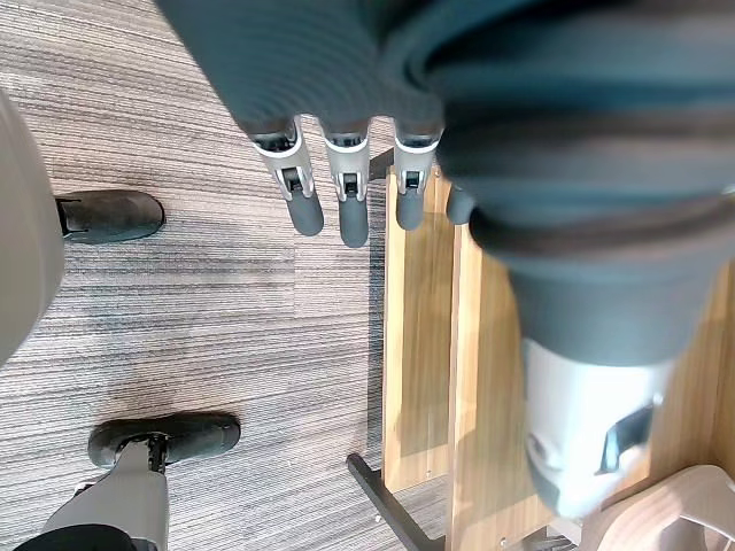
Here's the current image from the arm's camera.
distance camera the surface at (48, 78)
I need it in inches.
roughly 16.0 inches
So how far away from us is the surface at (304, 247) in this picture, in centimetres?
roughly 57.0 centimetres
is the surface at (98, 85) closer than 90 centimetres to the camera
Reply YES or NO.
YES
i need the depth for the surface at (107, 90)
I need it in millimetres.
roughly 435 millimetres
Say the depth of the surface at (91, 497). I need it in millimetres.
roughly 343 millimetres
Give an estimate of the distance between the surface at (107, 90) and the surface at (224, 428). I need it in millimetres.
roughly 483 millimetres
